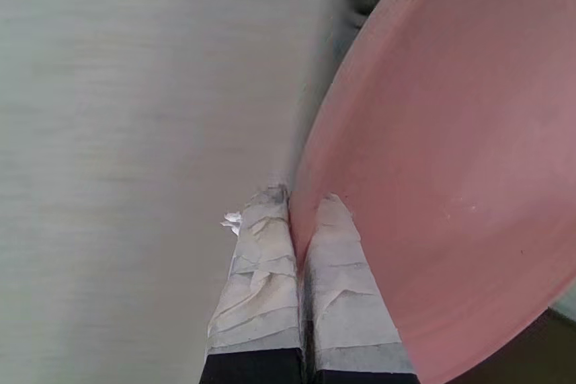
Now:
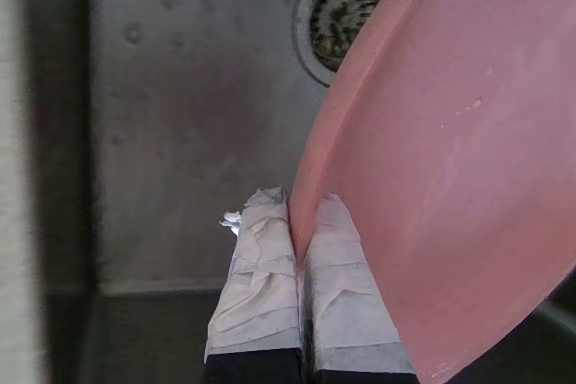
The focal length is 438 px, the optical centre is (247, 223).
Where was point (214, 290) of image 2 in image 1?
hidden
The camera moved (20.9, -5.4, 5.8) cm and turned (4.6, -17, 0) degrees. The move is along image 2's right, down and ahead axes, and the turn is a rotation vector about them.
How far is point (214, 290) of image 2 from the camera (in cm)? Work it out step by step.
Match in image 1: hidden, so can't triangulate
Depth ≈ 45.7 cm
